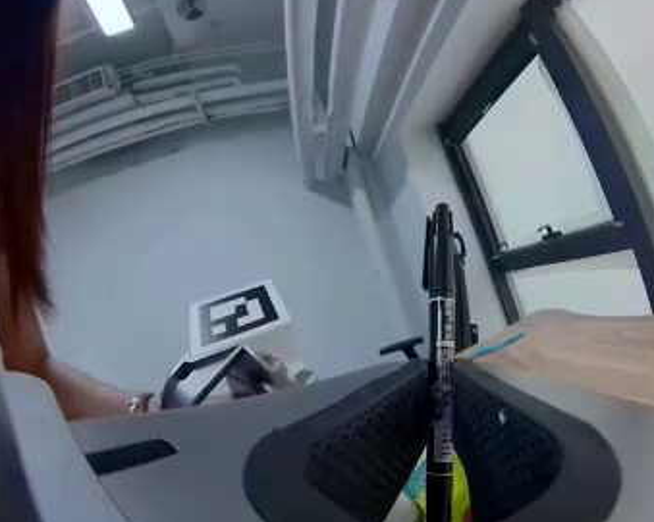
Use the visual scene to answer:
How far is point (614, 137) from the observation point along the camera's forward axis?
20.34 inches

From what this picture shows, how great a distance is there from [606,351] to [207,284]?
2565 millimetres

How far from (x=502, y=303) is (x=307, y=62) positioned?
159.4 cm

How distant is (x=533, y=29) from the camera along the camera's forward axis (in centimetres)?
63.9

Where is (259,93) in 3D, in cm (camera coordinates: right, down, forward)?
(-65.1, -138.2, 235.6)

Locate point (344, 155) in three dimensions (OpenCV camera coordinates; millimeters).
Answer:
(102, -794, 2149)

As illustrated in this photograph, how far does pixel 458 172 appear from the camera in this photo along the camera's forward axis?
1507 millimetres

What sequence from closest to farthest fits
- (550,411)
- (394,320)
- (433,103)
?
(550,411) → (433,103) → (394,320)

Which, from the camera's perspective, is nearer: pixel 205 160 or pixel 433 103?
pixel 433 103

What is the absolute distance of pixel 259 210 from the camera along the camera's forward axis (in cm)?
256.4

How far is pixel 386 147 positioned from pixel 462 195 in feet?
2.126

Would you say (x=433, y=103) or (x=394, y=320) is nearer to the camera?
(x=433, y=103)

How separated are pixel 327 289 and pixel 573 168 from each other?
79.01 inches

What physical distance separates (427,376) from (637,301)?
3.631 feet

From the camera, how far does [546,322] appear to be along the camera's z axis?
0.683 metres

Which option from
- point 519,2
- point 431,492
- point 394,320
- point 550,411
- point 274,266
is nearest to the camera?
point 550,411

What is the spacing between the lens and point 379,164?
7.161 feet

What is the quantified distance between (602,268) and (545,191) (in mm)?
412

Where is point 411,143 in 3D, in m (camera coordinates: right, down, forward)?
(0.461, -0.683, 1.552)

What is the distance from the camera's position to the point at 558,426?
50 mm

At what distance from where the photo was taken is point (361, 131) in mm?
1952

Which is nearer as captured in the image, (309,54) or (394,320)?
(309,54)

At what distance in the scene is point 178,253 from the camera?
2.505 metres
